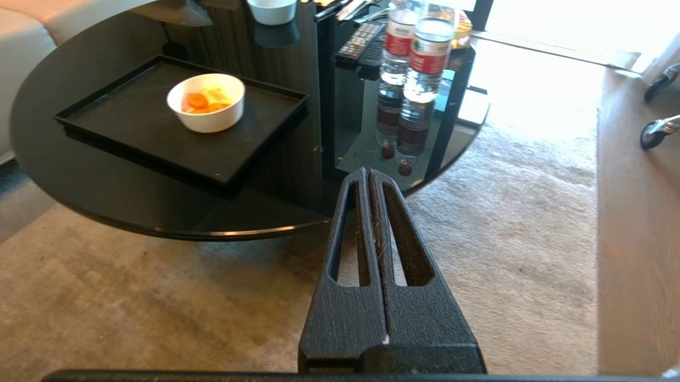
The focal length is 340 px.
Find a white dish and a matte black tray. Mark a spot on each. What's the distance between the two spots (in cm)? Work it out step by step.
White dish: at (211, 122), depth ≈ 53.0 cm
Matte black tray: at (121, 120), depth ≈ 57.4 cm
Difference in the image plane ≈ 17.1 cm
Depth difference = 57.4 − 53.0 = 4.4 cm
Total distance = √(difference in the image plane² + depth difference²) = √(17.1² + 4.4²) = 17.7 cm
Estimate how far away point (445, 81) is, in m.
0.678
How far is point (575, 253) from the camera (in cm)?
90.8
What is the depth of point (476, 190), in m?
1.047
